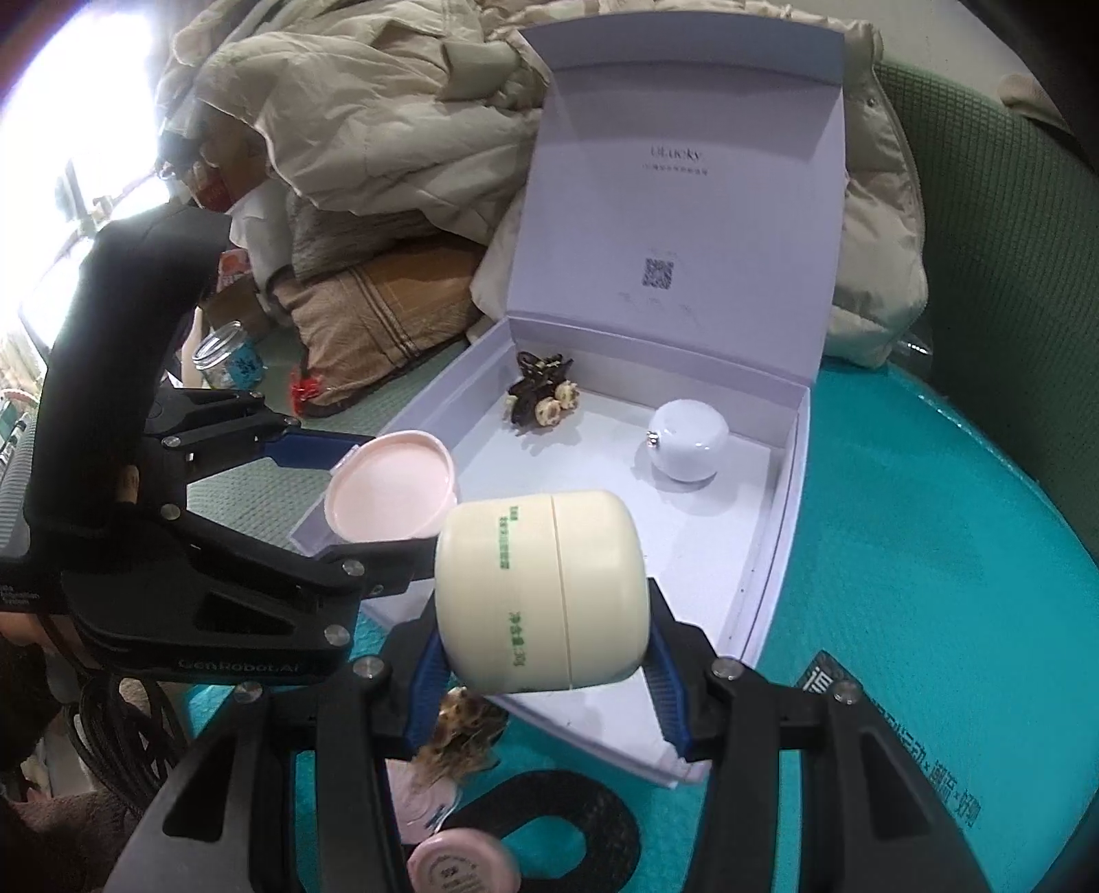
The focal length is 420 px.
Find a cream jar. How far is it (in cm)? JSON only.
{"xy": [543, 591], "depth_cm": 8.9}
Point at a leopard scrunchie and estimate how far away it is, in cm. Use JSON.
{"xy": [464, 739], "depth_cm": 15.4}
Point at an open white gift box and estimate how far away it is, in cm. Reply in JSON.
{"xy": [777, 550], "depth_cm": 16.9}
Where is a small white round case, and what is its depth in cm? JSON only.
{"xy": [689, 440], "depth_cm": 22.5}
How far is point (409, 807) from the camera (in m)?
0.145
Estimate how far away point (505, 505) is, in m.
0.103
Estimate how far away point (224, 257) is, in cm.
41.9
